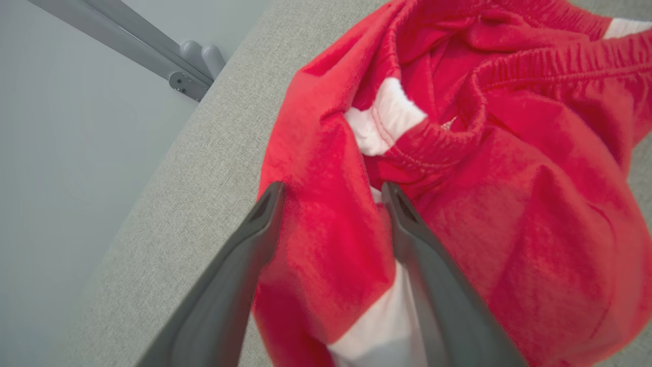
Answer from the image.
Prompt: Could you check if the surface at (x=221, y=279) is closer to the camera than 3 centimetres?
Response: no

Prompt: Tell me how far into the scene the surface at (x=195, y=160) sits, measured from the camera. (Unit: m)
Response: 0.237 metres

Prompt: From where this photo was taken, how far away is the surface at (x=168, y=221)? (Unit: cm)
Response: 22.8 centimetres

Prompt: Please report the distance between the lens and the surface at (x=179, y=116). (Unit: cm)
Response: 52.5 centimetres

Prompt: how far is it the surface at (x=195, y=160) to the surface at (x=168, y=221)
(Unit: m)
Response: 0.062 metres

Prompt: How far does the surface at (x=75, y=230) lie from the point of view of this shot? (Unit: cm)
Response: 47.9 centimetres

